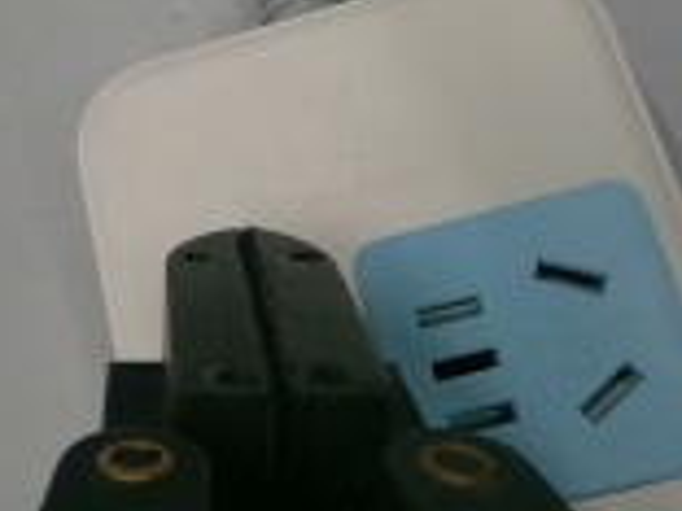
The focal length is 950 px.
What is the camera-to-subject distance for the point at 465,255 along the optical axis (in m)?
0.119

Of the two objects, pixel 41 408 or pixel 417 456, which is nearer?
pixel 417 456

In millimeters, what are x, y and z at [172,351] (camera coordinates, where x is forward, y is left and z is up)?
(77, 14, -8)

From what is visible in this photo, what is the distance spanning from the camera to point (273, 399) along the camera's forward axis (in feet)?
0.241

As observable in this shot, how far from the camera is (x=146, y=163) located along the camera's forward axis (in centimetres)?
12.3

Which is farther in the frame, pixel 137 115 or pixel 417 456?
pixel 137 115

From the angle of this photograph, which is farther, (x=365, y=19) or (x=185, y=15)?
(x=185, y=15)

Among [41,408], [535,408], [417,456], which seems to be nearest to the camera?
[417,456]

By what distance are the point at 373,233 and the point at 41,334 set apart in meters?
0.060

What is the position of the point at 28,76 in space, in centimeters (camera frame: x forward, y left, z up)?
(15.9, 5.4, 3.1)

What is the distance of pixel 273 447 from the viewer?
2.91 inches

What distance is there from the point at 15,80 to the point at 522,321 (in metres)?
0.096

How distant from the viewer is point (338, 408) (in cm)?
7.4

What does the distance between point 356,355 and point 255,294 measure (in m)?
0.013

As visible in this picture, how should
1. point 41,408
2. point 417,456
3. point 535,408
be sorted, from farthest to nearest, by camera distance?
point 41,408 → point 535,408 → point 417,456

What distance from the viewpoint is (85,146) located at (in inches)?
4.91

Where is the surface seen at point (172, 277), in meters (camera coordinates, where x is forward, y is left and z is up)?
(0.088, 0.016, -0.002)

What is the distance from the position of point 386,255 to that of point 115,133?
0.039 m

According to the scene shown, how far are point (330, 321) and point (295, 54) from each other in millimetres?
55

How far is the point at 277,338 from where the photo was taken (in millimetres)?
79

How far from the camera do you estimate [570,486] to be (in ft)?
0.367

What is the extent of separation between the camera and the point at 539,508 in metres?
0.068
